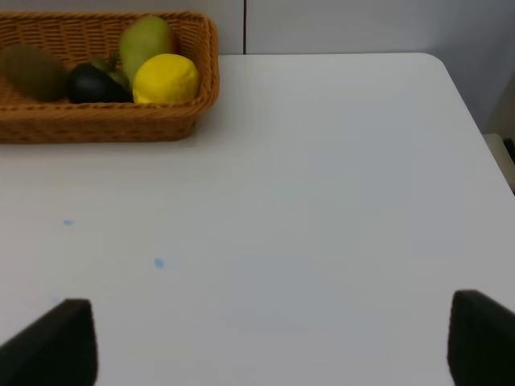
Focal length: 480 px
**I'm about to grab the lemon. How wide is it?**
~6.8 cm

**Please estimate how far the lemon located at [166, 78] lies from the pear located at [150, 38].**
~7.1 cm

